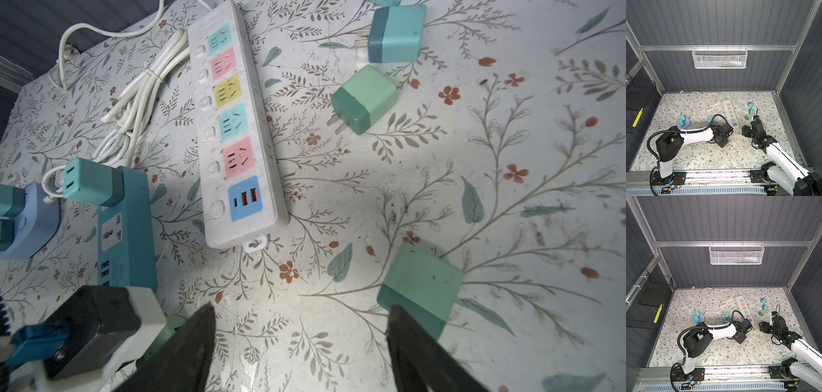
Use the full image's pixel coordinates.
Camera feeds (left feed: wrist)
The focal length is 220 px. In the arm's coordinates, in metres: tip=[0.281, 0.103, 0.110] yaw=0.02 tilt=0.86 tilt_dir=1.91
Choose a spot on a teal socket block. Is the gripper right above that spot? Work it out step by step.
Teal socket block: pixel (124, 224)
Going straight down, the gripper lands at: (340, 294)
Error right in the picture ~ -0.241 m
Error up in the picture ~ 0.067 m
Picture right, in the arm's axes = (cos(yaw), sin(yaw)) = (cos(0.02), sin(0.02)) = (1.000, 0.020)
Picture up, in the arm's axes = (-sin(yaw), cos(yaw)) = (-0.020, 1.000)
Move = error right * picture right + error up * picture up = -0.241 * (1.000, 0.020) + 0.067 * (-0.020, 1.000) = (-0.242, 0.062) m
Target = tip + move = (0.281, 0.103) + (-0.242, 0.062) = (0.039, 0.165) m
Length of the move = sqrt((-0.242)**2 + 0.062**2) = 0.250 m
Lined up (within 0.02 m)? 0.250 >= 0.02, so no
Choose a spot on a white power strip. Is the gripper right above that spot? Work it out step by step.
White power strip: pixel (233, 129)
Going straight down, the gripper lands at: (340, 294)
Error right in the picture ~ -0.099 m
Error up in the picture ~ 0.152 m
Picture right, in the arm's axes = (cos(yaw), sin(yaw)) = (cos(0.02), sin(0.02)) = (1.000, 0.020)
Picture up, in the arm's axes = (-sin(yaw), cos(yaw)) = (-0.020, 1.000)
Move = error right * picture right + error up * picture up = -0.099 * (1.000, 0.020) + 0.152 * (-0.020, 1.000) = (-0.102, 0.150) m
Target = tip + move = (0.281, 0.103) + (-0.102, 0.150) = (0.179, 0.253) m
Length of the move = sqrt((-0.102)**2 + 0.150**2) = 0.181 m
Lined up (within 0.02 m)? 0.181 >= 0.02, so no
